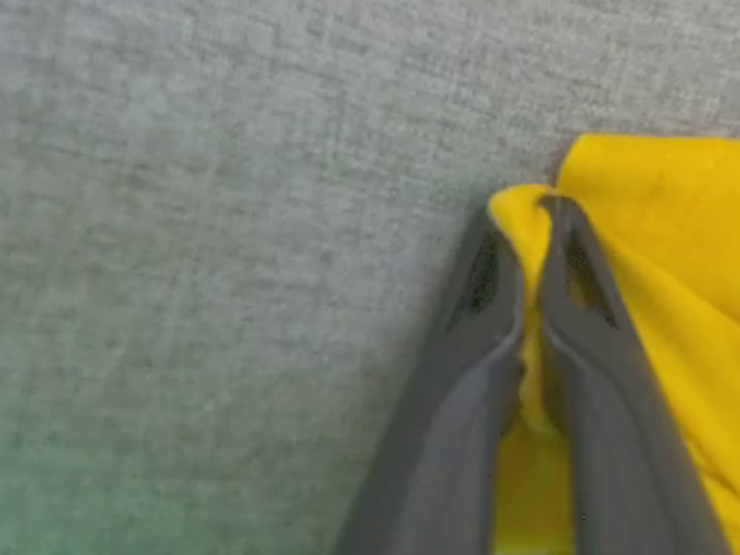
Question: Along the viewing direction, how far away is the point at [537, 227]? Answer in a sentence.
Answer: The z-distance from the camera to the point at [537, 227] is 9.5 centimeters.

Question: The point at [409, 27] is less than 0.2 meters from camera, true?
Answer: yes

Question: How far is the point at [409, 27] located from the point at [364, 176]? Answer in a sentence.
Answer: As the crow flies, the point at [409, 27] to the point at [364, 176] is 2.2 centimeters.

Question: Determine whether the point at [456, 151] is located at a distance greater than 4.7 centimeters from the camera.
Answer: yes

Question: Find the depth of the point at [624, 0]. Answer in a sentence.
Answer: The z-distance from the camera to the point at [624, 0] is 10.3 centimeters.

